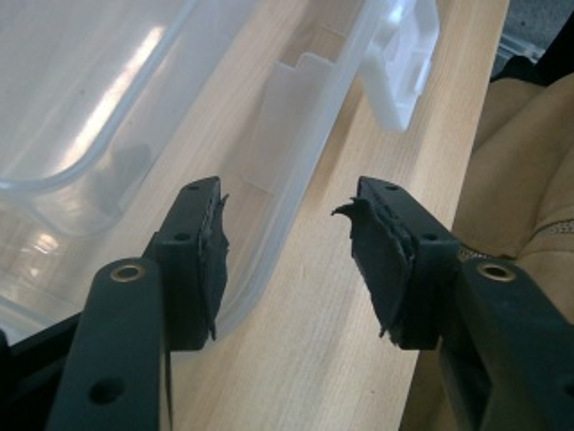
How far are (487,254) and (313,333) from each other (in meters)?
0.120

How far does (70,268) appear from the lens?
0.569ft

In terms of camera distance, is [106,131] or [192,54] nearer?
[106,131]

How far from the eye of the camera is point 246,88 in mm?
224

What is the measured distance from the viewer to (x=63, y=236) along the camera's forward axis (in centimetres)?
17.7

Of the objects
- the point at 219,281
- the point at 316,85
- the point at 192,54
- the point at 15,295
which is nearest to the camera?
the point at 219,281

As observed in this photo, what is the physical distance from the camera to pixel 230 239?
195 millimetres

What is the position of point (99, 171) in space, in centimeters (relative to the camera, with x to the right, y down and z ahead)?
(-9.5, -2.2, 19.0)

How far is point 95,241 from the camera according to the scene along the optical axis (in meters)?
0.179

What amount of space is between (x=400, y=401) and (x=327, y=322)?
0.163 ft

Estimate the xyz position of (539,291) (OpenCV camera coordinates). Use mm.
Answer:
(44, 13, 71)

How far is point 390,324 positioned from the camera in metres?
0.090

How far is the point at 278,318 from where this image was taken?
18.9cm

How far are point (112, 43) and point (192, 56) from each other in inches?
1.81

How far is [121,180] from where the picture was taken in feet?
0.626

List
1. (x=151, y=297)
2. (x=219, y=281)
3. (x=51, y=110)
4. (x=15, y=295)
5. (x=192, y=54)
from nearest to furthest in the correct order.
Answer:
1. (x=151, y=297)
2. (x=219, y=281)
3. (x=15, y=295)
4. (x=51, y=110)
5. (x=192, y=54)

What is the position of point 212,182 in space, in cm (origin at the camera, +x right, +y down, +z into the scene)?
(-2.1, -0.9, 11.0)

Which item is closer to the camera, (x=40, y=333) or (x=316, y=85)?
(x=40, y=333)

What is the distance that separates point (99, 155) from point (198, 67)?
76mm

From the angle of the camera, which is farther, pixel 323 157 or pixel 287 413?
pixel 323 157

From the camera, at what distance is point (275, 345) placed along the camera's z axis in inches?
7.27

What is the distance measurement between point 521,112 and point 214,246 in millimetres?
273

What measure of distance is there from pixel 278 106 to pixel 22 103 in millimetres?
149
